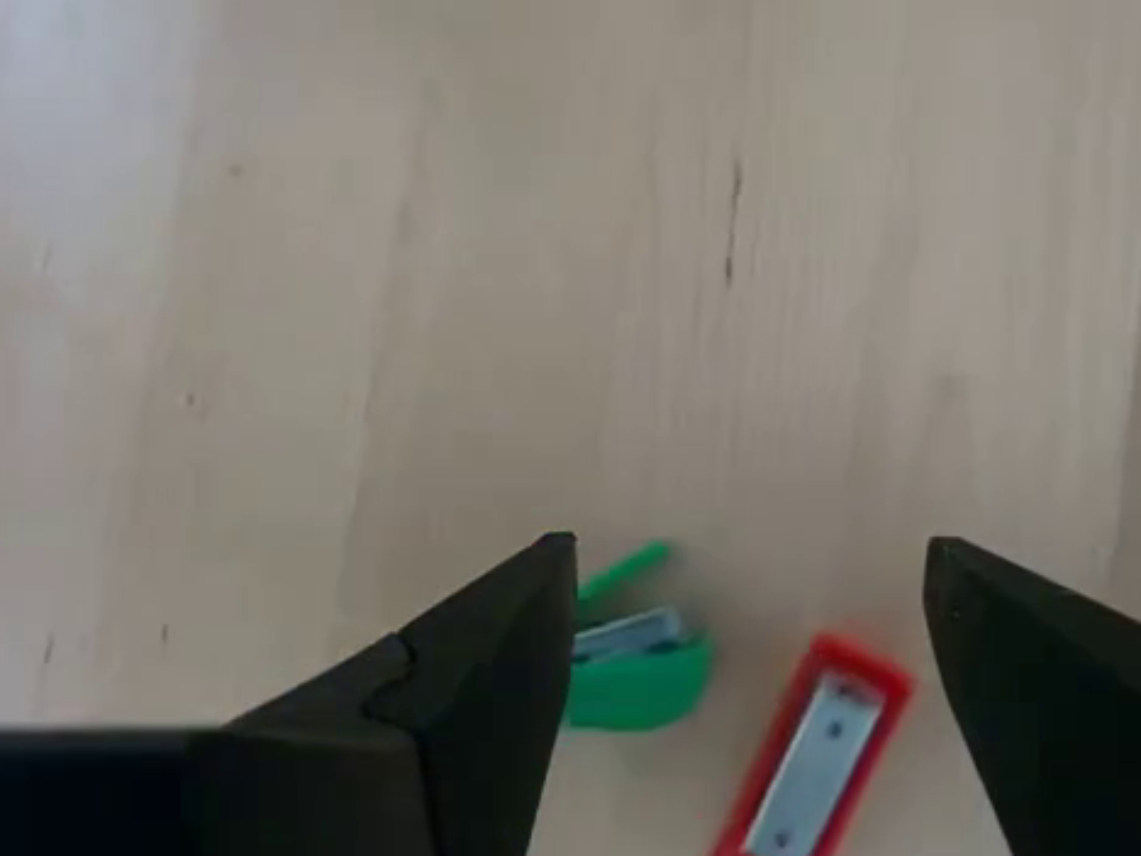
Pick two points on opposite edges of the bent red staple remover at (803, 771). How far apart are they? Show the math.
True size ≈ 1.8 cm
Endpoints: (760, 751), (857, 797)
Apparent size = sqrt((857 - 760)^2 + (797 - 751)^2) = 107 px
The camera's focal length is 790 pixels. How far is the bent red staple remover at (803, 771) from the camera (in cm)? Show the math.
Distance from the camera = focal length * true size / apparent size = 790 * 1.8 / 107 = 13.3 cm
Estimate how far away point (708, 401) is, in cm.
14.8
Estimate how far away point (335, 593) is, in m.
0.153
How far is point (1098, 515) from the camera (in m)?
0.140
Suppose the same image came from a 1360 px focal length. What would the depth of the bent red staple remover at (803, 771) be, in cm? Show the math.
Distance from the camera = focal length * true size / apparent size = 1360 * 1.8 / 107 = 22.9 cm
